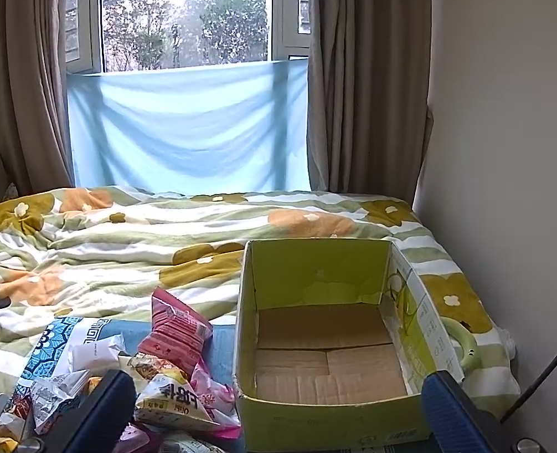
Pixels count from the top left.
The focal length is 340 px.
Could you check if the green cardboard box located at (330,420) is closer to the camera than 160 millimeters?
No
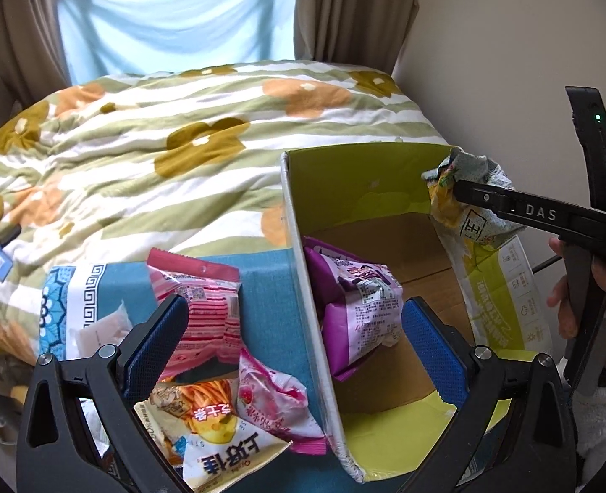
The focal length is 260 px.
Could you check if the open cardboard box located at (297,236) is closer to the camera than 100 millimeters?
No
